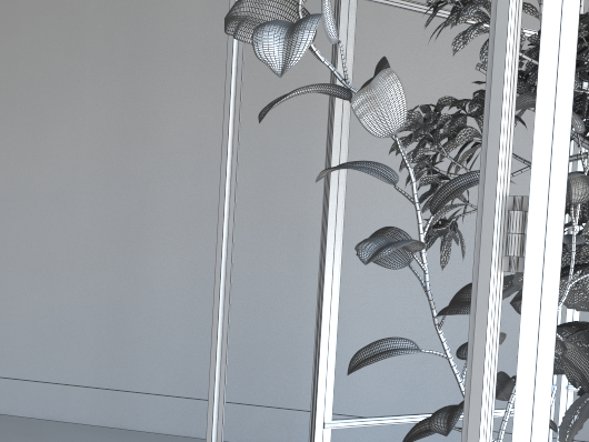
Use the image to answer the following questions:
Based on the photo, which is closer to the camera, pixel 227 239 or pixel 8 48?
pixel 227 239

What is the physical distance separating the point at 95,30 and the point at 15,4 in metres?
0.78

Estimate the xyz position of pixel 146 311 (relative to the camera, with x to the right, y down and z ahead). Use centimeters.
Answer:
(-120, 73, 795)

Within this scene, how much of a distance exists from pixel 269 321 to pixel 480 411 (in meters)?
6.28

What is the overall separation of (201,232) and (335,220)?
5.40 metres

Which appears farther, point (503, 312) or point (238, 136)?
point (503, 312)

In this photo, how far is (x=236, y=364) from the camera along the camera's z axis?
7.71m

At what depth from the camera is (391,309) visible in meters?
7.36

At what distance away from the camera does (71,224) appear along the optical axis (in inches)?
322

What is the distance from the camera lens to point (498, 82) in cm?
142

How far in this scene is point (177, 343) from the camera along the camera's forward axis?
310 inches

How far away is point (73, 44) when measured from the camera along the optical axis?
8222mm

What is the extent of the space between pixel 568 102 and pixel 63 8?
742 cm

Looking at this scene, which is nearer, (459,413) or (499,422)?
(459,413)

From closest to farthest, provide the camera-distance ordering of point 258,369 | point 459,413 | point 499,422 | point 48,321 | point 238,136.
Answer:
point 459,413, point 238,136, point 499,422, point 258,369, point 48,321

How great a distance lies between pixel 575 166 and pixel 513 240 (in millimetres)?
5878

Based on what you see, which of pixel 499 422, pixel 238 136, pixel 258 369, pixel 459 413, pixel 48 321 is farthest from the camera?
pixel 48 321

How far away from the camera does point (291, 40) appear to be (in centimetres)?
135

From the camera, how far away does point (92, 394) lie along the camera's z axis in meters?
8.07

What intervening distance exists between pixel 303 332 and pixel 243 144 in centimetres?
154

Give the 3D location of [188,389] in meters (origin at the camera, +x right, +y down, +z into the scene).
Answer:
(-0.85, 1.35, 7.82)

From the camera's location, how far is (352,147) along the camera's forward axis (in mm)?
7494

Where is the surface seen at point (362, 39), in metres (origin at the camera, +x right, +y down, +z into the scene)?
(0.51, -1.36, 7.50)
